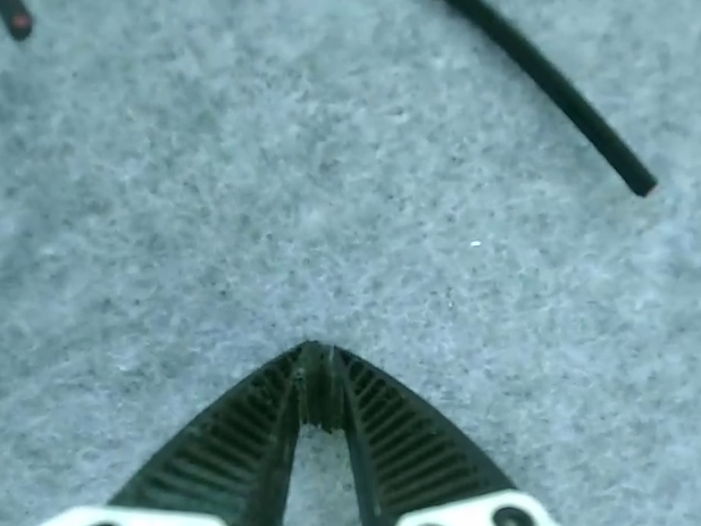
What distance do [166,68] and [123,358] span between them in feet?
0.212

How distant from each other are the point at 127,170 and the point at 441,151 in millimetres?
67

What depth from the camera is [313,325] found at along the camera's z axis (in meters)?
0.118

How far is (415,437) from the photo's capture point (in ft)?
0.304

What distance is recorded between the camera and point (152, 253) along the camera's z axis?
0.375 feet

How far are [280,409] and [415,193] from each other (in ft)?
0.175

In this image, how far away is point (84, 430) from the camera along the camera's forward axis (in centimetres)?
12.2

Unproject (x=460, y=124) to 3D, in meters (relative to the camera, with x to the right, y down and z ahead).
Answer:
(0.024, -0.030, 0.109)

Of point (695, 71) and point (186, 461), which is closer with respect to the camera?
point (186, 461)

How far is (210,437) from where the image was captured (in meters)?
0.092

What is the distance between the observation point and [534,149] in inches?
4.35

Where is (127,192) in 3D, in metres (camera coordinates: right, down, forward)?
(-0.048, -0.015, 0.112)

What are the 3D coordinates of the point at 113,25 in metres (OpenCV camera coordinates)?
(-0.048, -0.048, 0.106)

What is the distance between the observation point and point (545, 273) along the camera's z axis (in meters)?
0.115

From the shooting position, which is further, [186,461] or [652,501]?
[652,501]

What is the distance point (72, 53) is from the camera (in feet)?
0.349

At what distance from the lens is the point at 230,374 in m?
0.120

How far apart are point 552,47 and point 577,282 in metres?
0.051

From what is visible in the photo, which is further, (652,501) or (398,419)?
(652,501)

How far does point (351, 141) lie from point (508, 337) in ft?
0.188

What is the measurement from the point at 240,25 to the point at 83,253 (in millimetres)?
60
